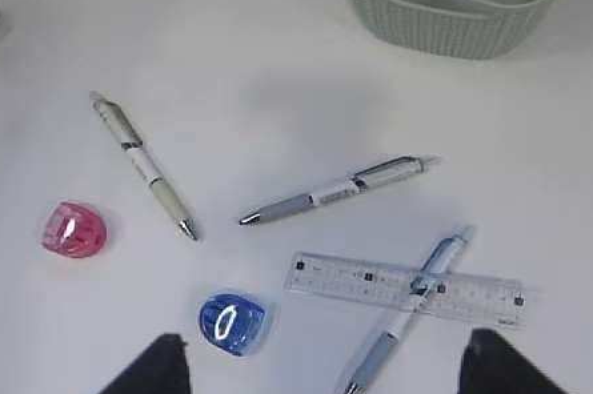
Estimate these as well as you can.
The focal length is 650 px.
**Measure how far the ruler near <405, 282> is from the gripper's fingertips. Round it. Tell me briefly.**
Distance from the fingertips to the ruler near <405, 282>: 13 in.

**Estimate the distance between the fingertips and the blue sharpener near <233, 324>. Round it. Reply in plain English.**
Distance from the fingertips to the blue sharpener near <233, 324>: 13 in.

